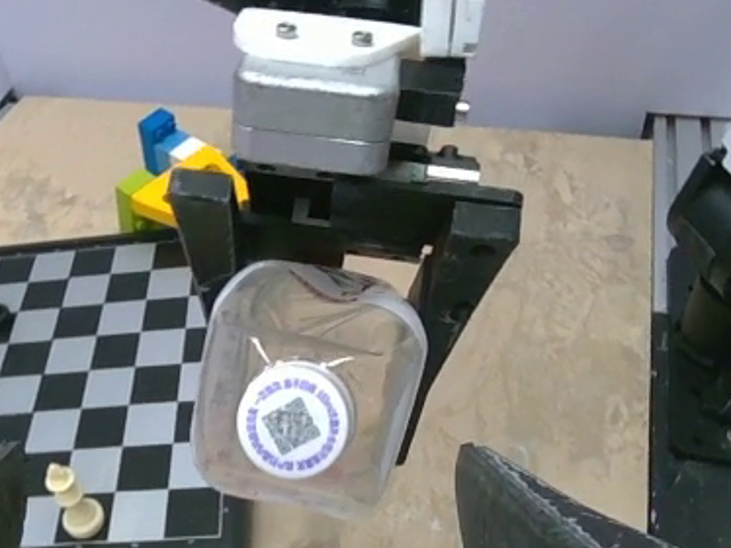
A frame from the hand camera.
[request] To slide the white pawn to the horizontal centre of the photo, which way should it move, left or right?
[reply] Right.
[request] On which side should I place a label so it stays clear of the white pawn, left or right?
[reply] Right.
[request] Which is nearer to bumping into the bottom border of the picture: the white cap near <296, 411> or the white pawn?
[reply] The white pawn.
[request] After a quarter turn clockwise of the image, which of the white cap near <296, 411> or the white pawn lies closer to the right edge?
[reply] The white cap.
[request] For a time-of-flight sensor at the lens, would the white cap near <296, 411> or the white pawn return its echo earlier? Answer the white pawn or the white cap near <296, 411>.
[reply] The white cap.
